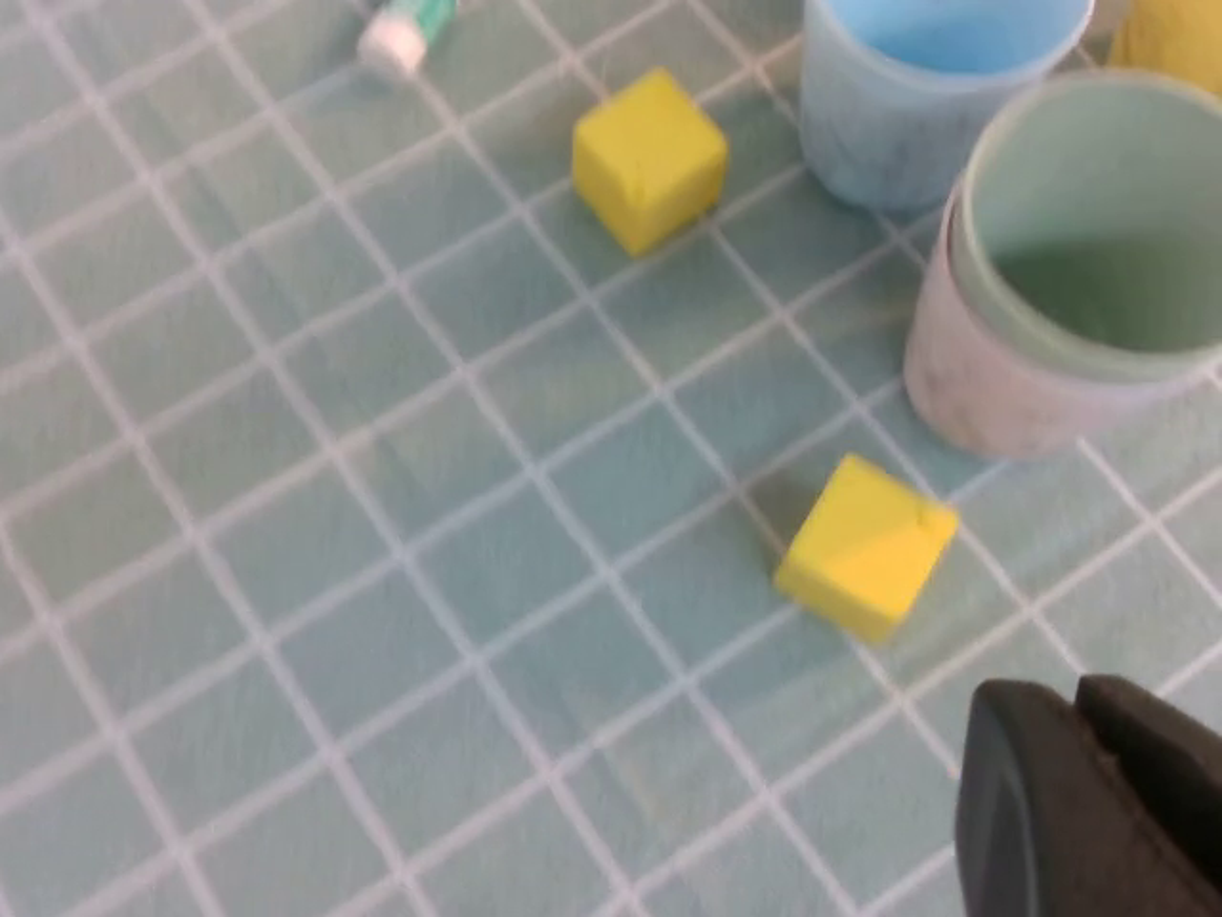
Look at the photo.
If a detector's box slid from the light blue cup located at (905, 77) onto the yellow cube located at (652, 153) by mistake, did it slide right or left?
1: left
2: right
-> 1
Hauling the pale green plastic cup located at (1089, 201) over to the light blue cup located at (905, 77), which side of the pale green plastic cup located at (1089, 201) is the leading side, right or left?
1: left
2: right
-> 1
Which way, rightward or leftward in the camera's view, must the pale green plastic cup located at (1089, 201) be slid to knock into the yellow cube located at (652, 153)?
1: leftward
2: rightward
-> 1
